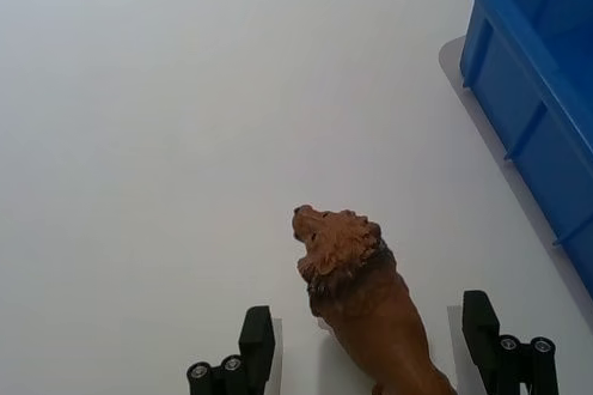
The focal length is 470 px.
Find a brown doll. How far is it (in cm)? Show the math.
Pixel: (356, 289)
Endpoints: (334, 331), (409, 297)
Size in the image = √((409 − 334)² + (331 − 297)²) = 82 px
Physical size ≈ 2.6 cm
Distance from the camera = focal length × physical size / size in the image = 470 × 2.6 / 82 = 14.9 cm
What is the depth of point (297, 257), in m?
0.213
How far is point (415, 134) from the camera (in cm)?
24.1
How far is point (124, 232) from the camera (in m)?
0.217
